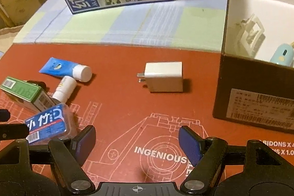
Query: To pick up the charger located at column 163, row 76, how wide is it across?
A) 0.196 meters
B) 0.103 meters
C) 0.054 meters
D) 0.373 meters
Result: C
